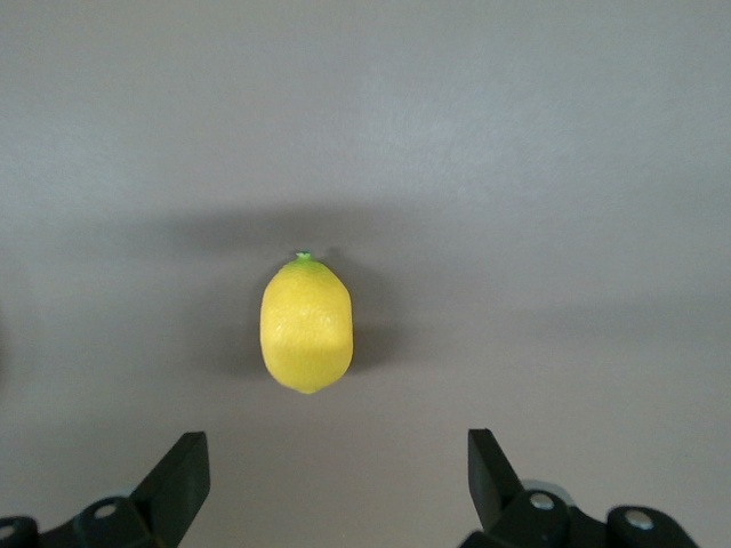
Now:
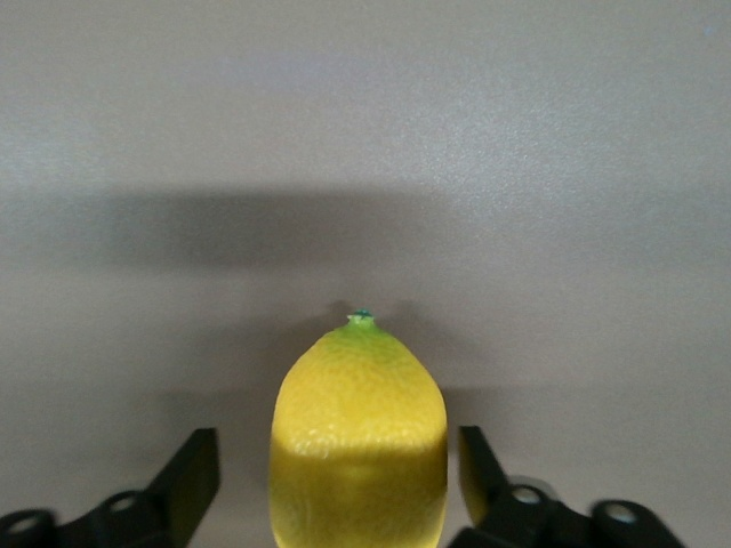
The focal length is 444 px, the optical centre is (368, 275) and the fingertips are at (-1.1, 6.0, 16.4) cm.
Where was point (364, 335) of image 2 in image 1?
[305, 261]
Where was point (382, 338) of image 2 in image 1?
[313, 263]
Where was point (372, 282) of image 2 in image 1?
[313, 235]
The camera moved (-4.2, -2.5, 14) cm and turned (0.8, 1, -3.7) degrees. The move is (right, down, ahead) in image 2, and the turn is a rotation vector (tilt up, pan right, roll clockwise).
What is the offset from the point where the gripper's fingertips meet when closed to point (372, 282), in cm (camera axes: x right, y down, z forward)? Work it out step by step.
Same point in image 1: (313, 235)
Lens distortion: small
With the camera's turn undone = (313, 235) rotated by (-0.8, -1, 3.7) degrees = (308, 237)
Disparity in x = 308 − 372 = -64 px
Pixels from centre = 308 − 368 = -60 px
Depth = (focal length × move right − pixels from centre × move ahead) / disparity = (444 × (-4.2) − (-60) × 14) / (-64) = (-1864.8 − (-840)) / (-64) = -1024.8 / (-64) = 16.0 cm
Right of the camera = (x − centre x) × depth / focal length = (372 − 368) × 16.0 / 444 = 0.1 cm
Down from the camera = (y − centre y) × depth / focal length = (282 − 275) × 16.0 / 444 = 0.3 cm
From the fingertips = (right, down, depth) − fingertips = (0.1, 0.3, 16.0) − (-1.1, 6.0, 16.4) = (1.2, -5.7, -0.4) cm
Would the fingertips close on that exact spot? no
